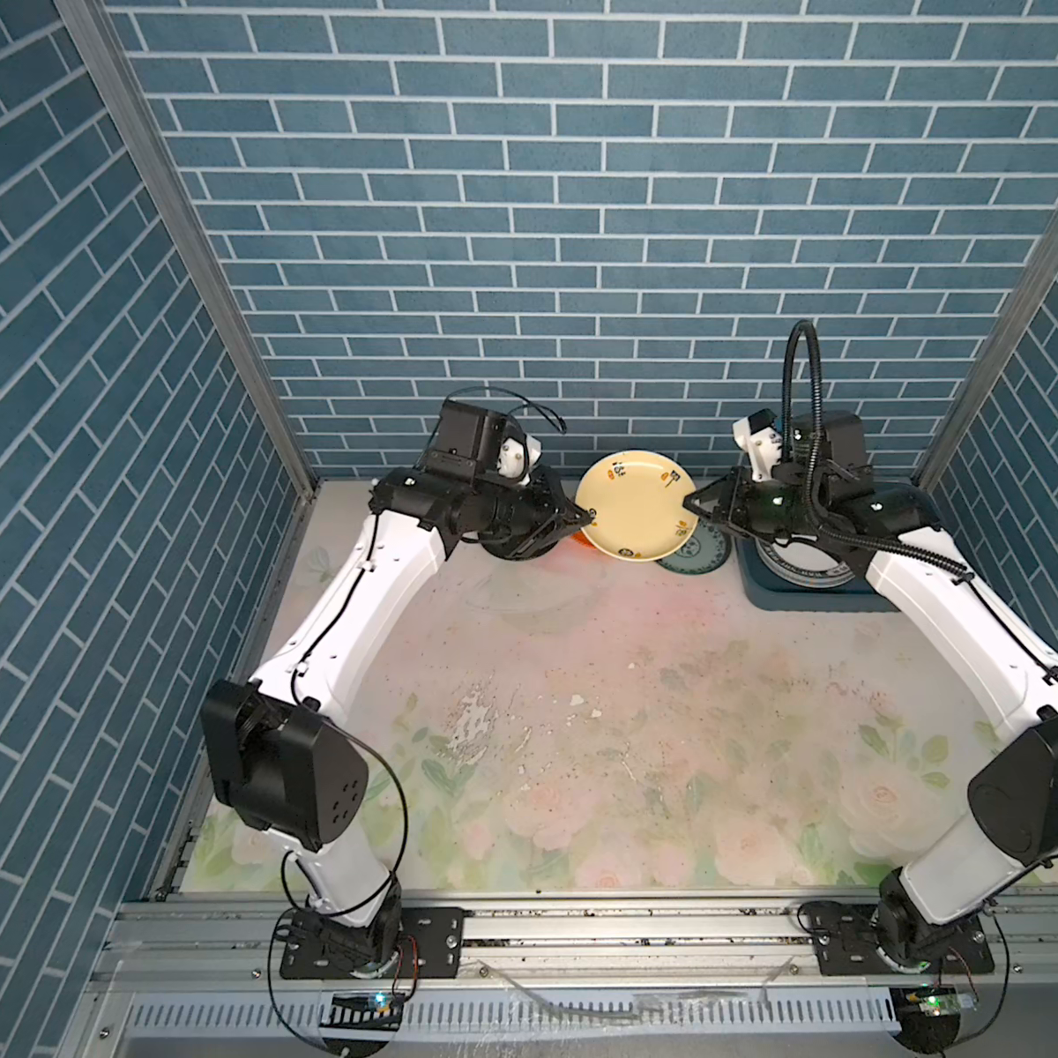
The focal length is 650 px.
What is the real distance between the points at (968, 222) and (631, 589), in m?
0.73
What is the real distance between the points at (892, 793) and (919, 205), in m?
0.80
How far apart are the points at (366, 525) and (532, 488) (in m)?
0.22
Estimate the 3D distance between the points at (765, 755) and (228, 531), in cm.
88.1
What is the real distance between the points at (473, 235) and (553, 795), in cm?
78.7
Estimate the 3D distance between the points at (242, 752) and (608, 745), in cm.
52.5
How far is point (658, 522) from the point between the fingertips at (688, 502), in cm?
4.4
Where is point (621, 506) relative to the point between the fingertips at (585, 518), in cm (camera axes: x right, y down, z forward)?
4.4, -1.6, 0.8
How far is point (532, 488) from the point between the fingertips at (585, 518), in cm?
10.1
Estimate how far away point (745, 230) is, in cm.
91.7
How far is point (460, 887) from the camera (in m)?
0.80
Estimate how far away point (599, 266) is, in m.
0.96
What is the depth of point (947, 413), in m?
1.17
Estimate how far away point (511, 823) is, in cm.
84.6
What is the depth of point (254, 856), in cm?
82.1
